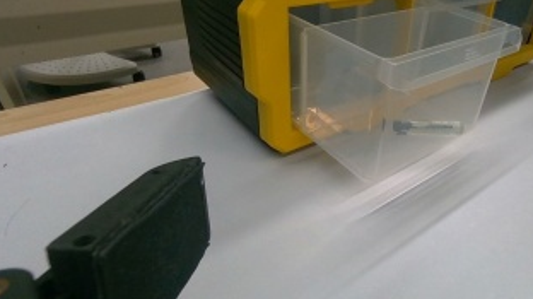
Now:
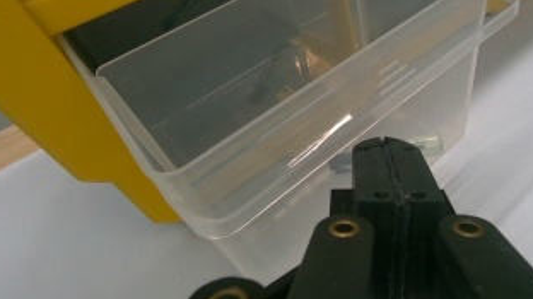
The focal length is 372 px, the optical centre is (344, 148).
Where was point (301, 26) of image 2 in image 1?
[384, 48]
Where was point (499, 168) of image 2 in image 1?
[489, 158]
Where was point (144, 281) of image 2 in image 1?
[252, 184]
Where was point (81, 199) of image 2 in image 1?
[190, 135]
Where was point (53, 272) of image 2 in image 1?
hidden
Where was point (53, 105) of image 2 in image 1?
[273, 42]
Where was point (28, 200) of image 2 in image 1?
[145, 131]
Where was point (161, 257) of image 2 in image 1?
[262, 173]
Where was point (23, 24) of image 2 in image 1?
out of view
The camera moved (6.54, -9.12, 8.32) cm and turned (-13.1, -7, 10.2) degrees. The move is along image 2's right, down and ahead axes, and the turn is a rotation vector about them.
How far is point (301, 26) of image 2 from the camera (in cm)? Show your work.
Match in image 1: (384, 48)
Lens distortion: small
Corrected for the turn = (384, 48) rotated by (13.1, 7, -10.2) degrees = (408, -64)
Disparity in x = 408 - 301 = 107 px
Pixels from centre = 408 - 344 = 64 px
Depth = (focal length * move right - pixels from centre * move ahead) / disparity = (372 * 6.54 - 64 * 8.32) / 107 = (2432.88 - 532.48) / 107 = 1900.4 / 107 = 17.8 cm
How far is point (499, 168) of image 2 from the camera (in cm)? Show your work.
Match in image 1: (489, 158)
Lens distortion: small
Corrected for the turn = (489, 158) rotated by (13.1, 7, -10.2) degrees = (541, 37)
Disparity in y = 37 - 168 = -131 px
Pixels from centre = 37 - 148 = -111 px
Depth = (focal length * move down - pixels from centre * move ahead) / disparity = (372 * (-9.12) - (-111) * 8.32) / (-131) = (-3392.64 - (-923.52)) / (-131) = -2469.12 / (-131) = 18.8 cm
